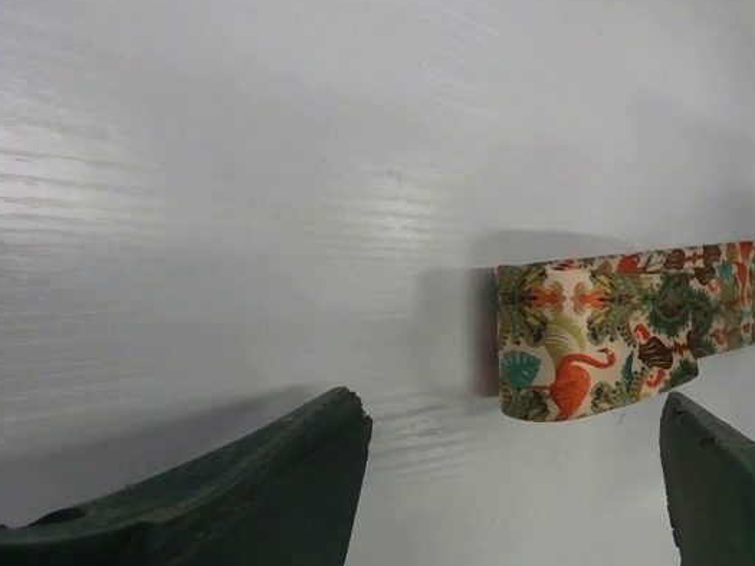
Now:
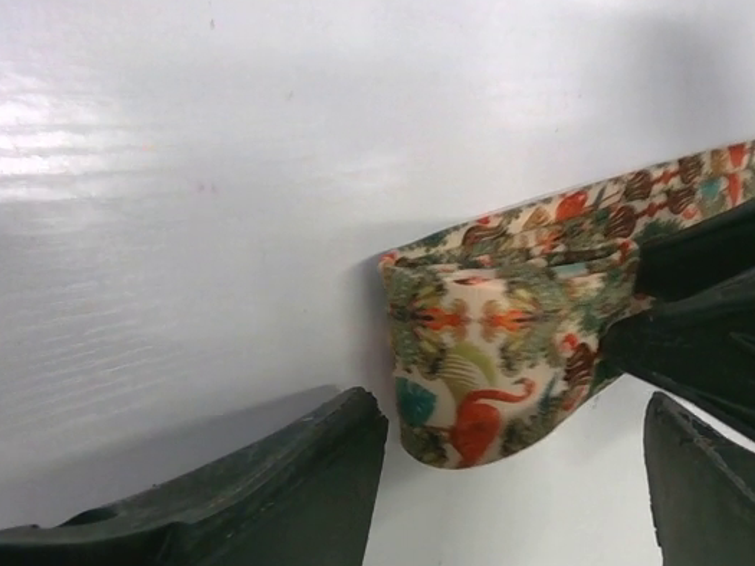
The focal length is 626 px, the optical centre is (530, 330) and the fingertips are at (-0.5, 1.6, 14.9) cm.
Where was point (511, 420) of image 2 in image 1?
[598, 382]
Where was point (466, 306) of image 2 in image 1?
[562, 287]
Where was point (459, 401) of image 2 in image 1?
[557, 363]
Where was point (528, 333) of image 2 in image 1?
[608, 311]
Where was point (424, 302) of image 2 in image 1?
[530, 286]
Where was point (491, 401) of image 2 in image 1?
[582, 364]
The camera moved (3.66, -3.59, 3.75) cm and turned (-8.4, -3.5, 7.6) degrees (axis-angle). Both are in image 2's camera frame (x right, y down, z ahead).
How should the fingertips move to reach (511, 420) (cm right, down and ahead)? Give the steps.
In image 1: (598, 382)
Lens distortion: small
With the camera's turn undone = (598, 382) rotated by (8.4, 3.5, -7.6) degrees = (637, 278)
Shift in y = 278 - 420 = -142 px
Pixels from centre = 278 - 330 = -52 px
Depth = (focal length * move down - pixels from centre * move ahead) / shift = (626 * (-3.59) - (-52) * 3.75) / (-142) = (-2247.34 - (-195)) / (-142) = -2052.34 / (-142) = 14.5 cm
Right of the camera = (x - centre x) * depth / focal length = (511 - 530) * 14.5 / 626 = -0.4 cm
Down from the camera = (y - centre y) * depth / focal length = (420 - 330) * 14.5 / 626 = 2.1 cm
From the fingertips = (right, down, depth) - fingertips = (-0.4, 2.1, 14.5) - (-0.5, 1.6, 14.9) = (0.1, 0.5, -0.4) cm
Between the fingers? yes
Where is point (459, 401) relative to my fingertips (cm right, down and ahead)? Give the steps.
In image 1: (557, 363)
Lens distortion: small
With the camera's turn undone = (557, 363) rotated by (8.4, 3.5, -7.6) degrees = (594, 265)
Shift in y = 265 - 401 = -136 px
Pixels from centre = 265 - 330 = -65 px
Depth = (focal length * move down - pixels from centre * move ahead) / shift = (626 * (-3.59) - (-65) * 3.75) / (-136) = (-2247.34 - (-243.75)) / (-136) = -2003.59 / (-136) = 14.7 cm
Right of the camera = (x - centre x) * depth / focal length = (459 - 530) * 14.7 / 626 = -1.7 cm
Down from the camera = (y - centre y) * depth / focal length = (401 - 330) * 14.7 / 626 = 1.7 cm
From the fingertips = (right, down, depth) - fingertips = (-1.7, 1.7, 14.7) - (-0.5, 1.6, 14.9) = (-1.2, 0.1, -0.2) cm
Between the fingers? yes
